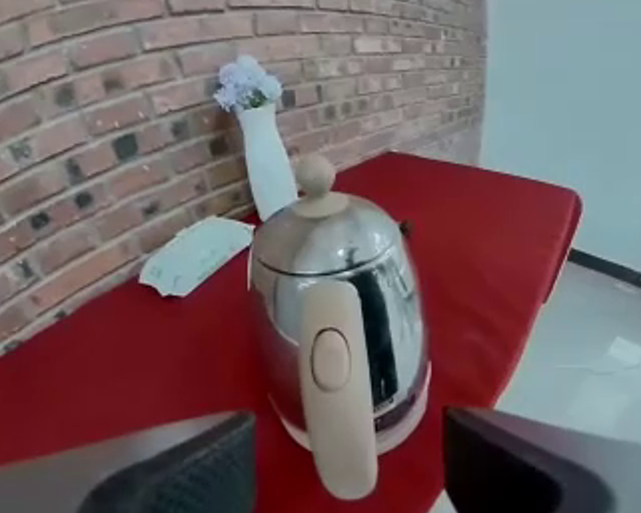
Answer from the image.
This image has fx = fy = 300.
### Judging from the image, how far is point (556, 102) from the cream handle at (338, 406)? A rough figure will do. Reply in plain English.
It's about 1790 millimetres.

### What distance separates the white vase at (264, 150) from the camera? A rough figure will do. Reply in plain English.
I'd estimate 579 millimetres.

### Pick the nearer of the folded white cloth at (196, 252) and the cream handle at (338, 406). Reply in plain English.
Closer: the cream handle

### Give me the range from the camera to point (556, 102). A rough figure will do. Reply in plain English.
Its depth is about 1174 millimetres.

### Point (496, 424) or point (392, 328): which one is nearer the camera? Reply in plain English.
Point (496, 424).

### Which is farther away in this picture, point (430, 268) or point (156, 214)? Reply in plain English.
Point (156, 214) sits farther back.

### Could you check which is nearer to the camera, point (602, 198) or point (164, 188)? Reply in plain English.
Point (164, 188), by the look of it.

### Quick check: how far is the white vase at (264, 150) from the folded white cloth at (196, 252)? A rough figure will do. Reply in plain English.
Around 238 millimetres.

